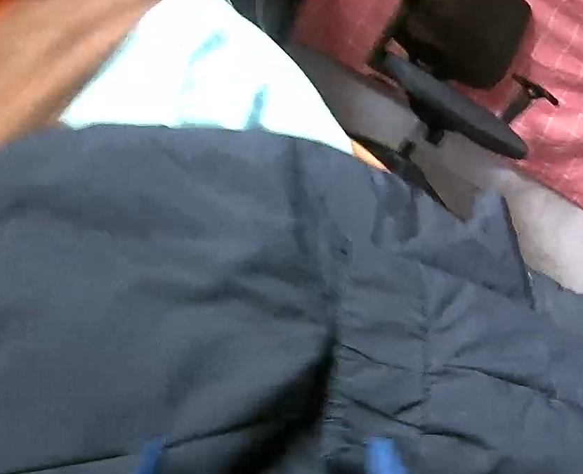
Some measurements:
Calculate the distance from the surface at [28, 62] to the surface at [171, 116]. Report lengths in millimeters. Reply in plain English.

The surface at [28, 62] and the surface at [171, 116] sit about 117mm from each other.

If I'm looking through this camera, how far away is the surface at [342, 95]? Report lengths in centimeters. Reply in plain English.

Relative to the camera, the surface at [342, 95] sits at a depth of 175.0cm.

